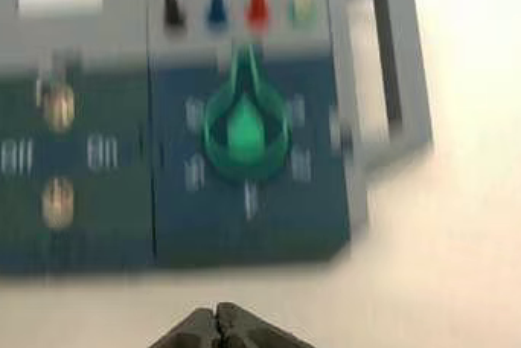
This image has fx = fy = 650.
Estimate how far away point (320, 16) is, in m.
0.346
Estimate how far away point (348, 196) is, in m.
0.325
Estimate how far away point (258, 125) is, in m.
0.322
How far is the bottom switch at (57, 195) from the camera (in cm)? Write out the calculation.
True size ≈ 2.7 cm
Edge pixels: (57, 177), (57, 229)
Apparent size = 229 − 177 = 52 px
Depth = focal length × true size / apparent size = 650 × 2.7 / 52 = 33.8 cm
